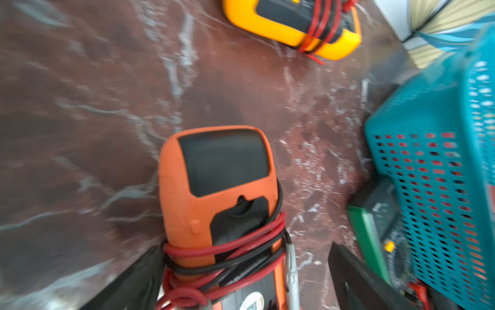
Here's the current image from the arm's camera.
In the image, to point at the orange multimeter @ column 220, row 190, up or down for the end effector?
Up.
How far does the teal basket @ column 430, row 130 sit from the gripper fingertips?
22.6 centimeters.
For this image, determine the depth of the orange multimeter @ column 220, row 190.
9.6 centimeters.
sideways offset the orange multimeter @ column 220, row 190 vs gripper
1.5 centimeters to the left.
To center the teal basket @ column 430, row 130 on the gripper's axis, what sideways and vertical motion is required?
19.5 centimeters to the right / 2.6 centimeters up.
